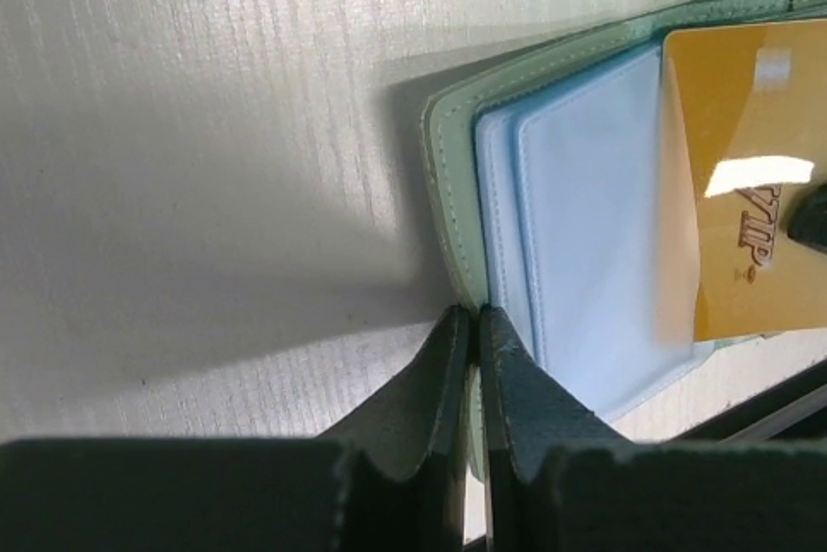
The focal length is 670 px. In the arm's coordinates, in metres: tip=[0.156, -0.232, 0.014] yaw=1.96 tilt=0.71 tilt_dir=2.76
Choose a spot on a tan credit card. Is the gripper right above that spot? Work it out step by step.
Tan credit card: pixel (776, 98)
Where the gripper would land: (441, 307)
Gap right in the picture ≈ 0.084 m
Gap up in the picture ≈ 0.044 m
Picture right, in the arm's axes = (cos(yaw), sin(yaw)) = (cos(1.96), sin(1.96)) = (-0.379, 0.925)
Picture up, in the arm's axes = (-sin(yaw), cos(yaw)) = (-0.925, -0.379)
Move = gap right · picture right + gap up · picture up = 0.084 · (-0.379, 0.925) + 0.044 · (-0.925, -0.379) = (-0.073, 0.061) m
Target = tip + move = (0.156, -0.232) + (-0.073, 0.061) = (0.083, -0.171) m
Distance to move = √((-0.073)² + 0.061²) = 0.095 m
Lined up (within 0.02 m)? 0.095 ≥ 0.02, so no
